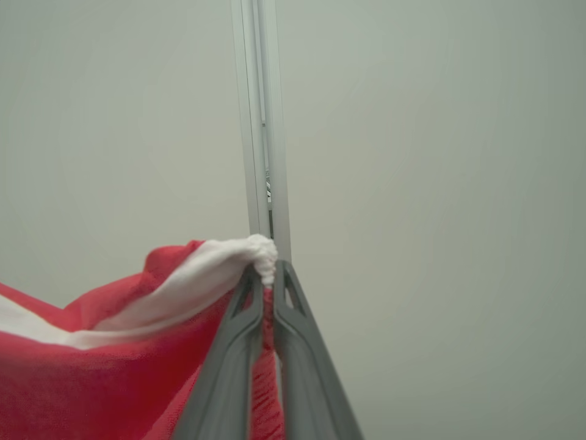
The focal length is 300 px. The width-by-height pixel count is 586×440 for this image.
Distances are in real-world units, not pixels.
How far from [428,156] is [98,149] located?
65.2 cm

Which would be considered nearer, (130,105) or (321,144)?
(321,144)

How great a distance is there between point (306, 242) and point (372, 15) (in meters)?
0.392

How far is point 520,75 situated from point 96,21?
31.47 inches

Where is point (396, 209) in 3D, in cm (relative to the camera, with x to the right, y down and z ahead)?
(17.4, -1.7, 52.8)

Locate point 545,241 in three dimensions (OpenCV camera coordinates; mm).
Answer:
(388, 34, 486)

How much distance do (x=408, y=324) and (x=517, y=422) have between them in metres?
0.234

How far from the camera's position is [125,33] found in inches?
23.98

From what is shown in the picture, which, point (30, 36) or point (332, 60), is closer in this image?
point (332, 60)

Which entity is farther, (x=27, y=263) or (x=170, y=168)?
(x=27, y=263)

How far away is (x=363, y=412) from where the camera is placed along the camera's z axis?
1.749 feet

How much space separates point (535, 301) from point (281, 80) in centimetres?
55.5

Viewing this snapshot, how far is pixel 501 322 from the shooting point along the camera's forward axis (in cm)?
49.5

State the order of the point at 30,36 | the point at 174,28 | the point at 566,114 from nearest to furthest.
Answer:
the point at 566,114 < the point at 174,28 < the point at 30,36

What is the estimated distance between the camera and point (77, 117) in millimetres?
632

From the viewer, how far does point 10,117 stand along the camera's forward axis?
66.4 cm

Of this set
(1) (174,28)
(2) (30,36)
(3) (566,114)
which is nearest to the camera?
(3) (566,114)

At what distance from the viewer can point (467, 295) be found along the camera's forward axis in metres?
0.506

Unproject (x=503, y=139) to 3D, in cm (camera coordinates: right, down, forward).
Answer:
(32.1, -12.2, 49.3)

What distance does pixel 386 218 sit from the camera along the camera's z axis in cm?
53.2

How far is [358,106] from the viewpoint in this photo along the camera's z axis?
533 mm

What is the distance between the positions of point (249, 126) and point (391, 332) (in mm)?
451

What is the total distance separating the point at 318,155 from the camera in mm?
550
